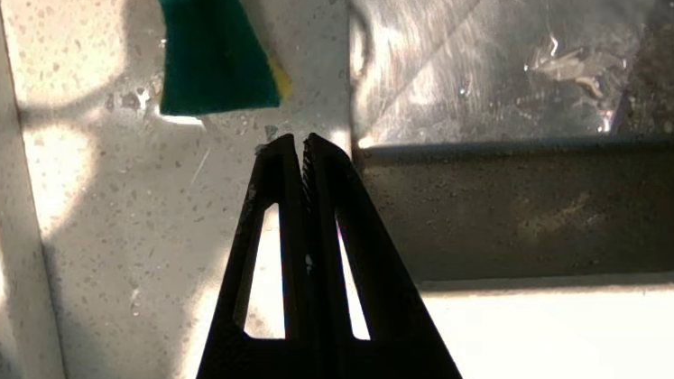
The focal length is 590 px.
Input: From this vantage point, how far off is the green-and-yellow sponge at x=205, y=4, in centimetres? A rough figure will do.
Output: 24 centimetres.
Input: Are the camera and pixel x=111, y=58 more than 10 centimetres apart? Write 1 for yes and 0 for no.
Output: 1
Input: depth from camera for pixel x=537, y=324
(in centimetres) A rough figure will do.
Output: 31 centimetres.
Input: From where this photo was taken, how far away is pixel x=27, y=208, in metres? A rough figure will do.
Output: 0.26 metres.
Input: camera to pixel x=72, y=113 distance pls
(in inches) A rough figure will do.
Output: 10 inches.
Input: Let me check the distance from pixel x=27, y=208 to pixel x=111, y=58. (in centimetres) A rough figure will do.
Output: 8 centimetres.
